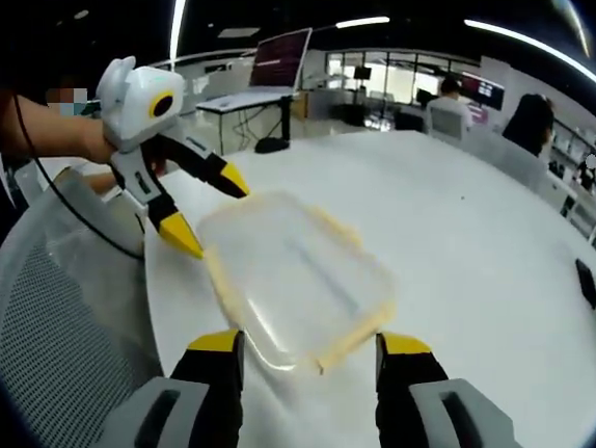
The z-distance from the camera to the spot at pixel <378, 198> is 0.372 meters.
From the viewpoint of this photo, the spot at pixel <328, 62> is 4.521 meters away.
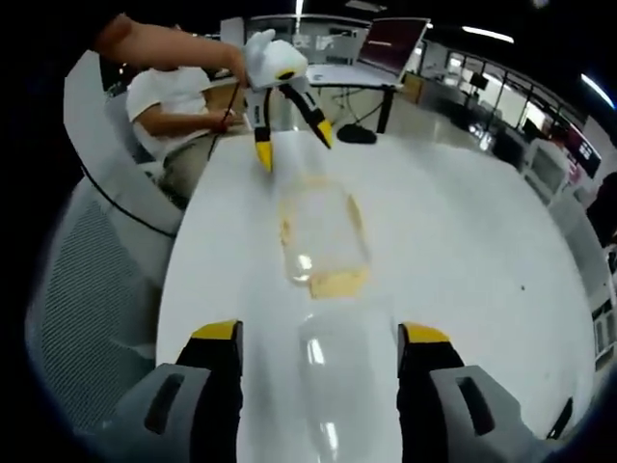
The z-distance from the camera to the spot at pixel <358, 69> is 0.509 meters.
From the viewpoint of this photo, the spot at pixel <451, 121> is 3.184 meters away.
